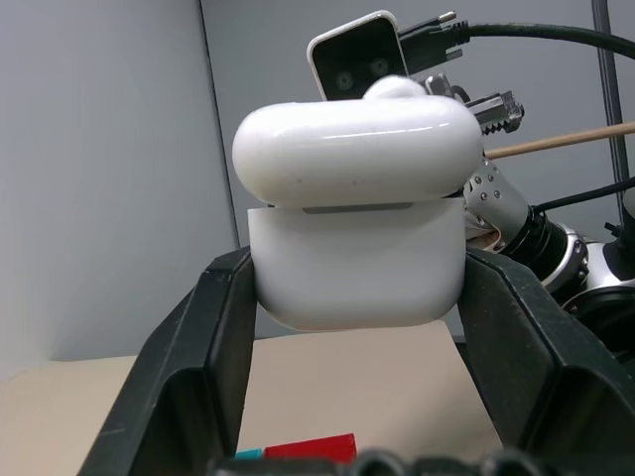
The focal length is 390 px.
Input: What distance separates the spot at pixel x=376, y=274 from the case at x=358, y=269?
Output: Close to 4 millimeters.
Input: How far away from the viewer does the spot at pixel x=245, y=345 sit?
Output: Maybe 84 millimeters.
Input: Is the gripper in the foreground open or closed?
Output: It is closed on a glossy white object, which keeps its fingers apart.
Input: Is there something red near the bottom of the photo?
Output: Yes, there is a red object near the bottom.
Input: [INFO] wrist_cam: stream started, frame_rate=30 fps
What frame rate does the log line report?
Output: 30 fps
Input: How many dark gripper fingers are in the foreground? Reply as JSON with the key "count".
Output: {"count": 2}
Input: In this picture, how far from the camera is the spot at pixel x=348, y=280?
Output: It's about 88 millimeters away.
